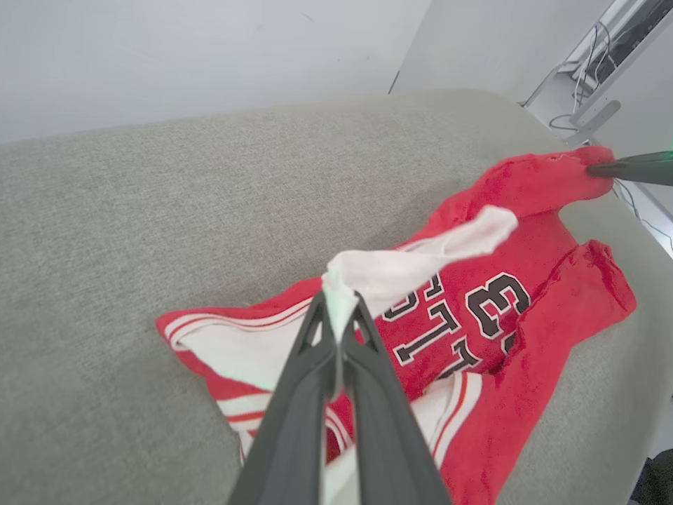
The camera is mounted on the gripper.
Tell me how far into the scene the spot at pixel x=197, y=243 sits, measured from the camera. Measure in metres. 0.26 metres
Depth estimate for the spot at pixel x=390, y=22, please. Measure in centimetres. 48 centimetres
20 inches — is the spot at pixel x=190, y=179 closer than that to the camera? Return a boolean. True
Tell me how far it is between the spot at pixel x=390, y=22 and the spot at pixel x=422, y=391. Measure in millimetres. 488 millimetres
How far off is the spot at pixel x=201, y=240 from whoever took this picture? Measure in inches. 11 inches
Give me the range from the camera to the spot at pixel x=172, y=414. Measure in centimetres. 20 centimetres
